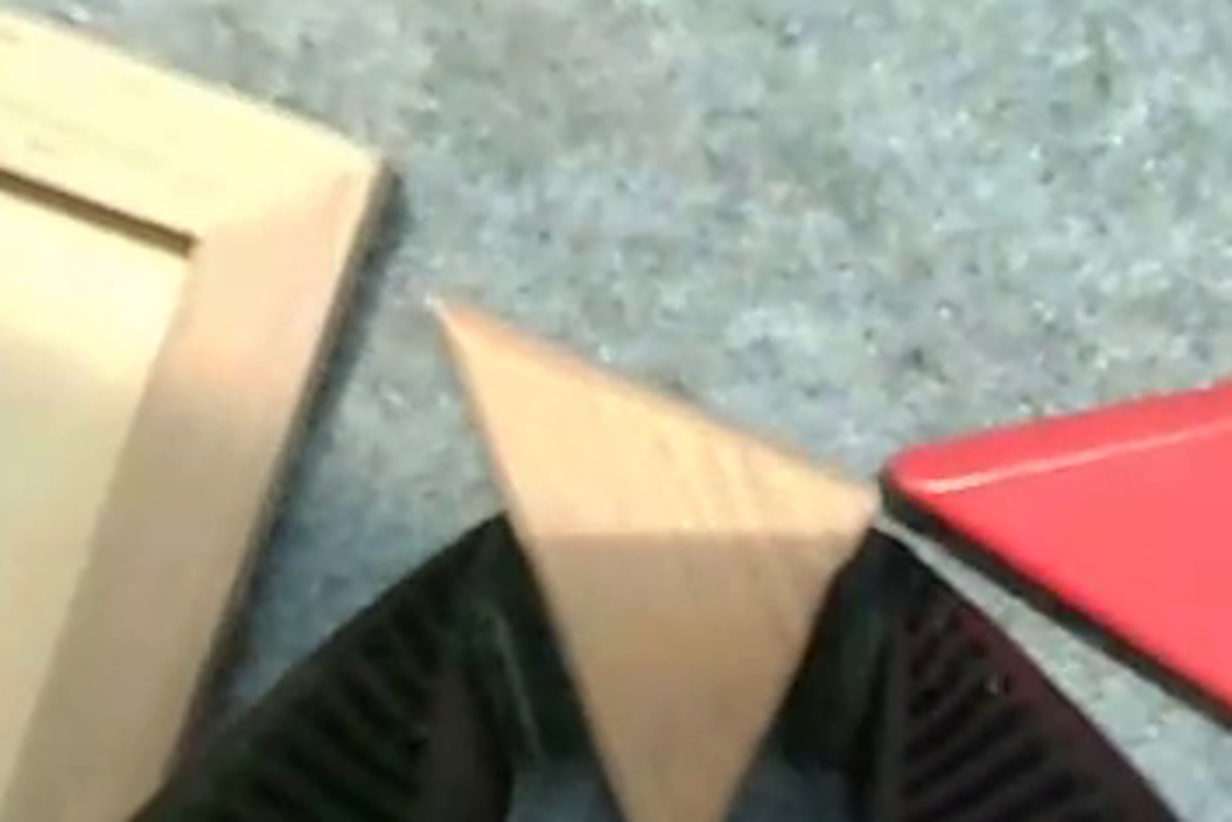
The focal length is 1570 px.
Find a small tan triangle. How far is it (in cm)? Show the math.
Pixel: (684, 540)
Endpoints: (549, 612), (874, 491)
Apparent size = √((874 − 549)² + (612 − 491)²) = 347 px
Real size ≈ 2.5 cm
Distance from the camera = focal length × real size ÷ apparent size = 1570 × 2.5 ÷ 347 = 11.3 cm
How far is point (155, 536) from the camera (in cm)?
10.9
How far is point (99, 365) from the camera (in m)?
0.112
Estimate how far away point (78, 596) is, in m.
0.109
